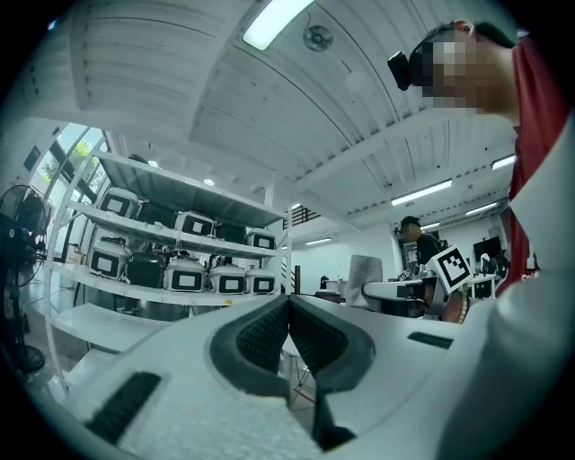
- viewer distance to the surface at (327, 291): 1.8 meters
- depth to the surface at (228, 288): 1.1 meters
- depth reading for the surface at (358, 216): 3.6 meters
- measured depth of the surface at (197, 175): 2.4 meters
